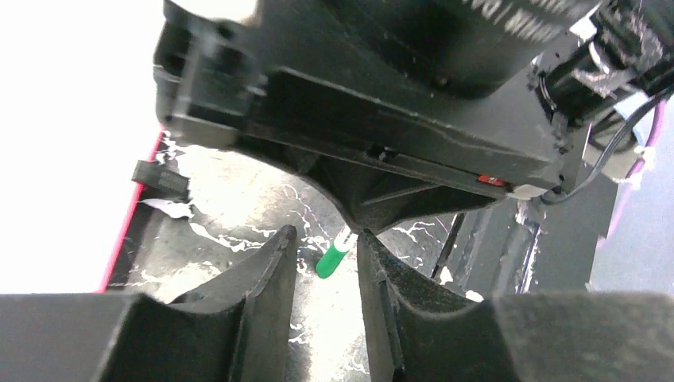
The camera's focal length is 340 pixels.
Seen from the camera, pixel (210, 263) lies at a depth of 22 centimetres.
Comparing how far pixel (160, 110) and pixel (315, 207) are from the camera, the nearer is pixel (160, 110).
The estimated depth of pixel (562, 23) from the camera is 6 centimetres.
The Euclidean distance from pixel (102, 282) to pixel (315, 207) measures 13 centimetres.
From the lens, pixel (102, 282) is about 18 centimetres away.
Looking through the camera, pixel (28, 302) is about 3 centimetres away.
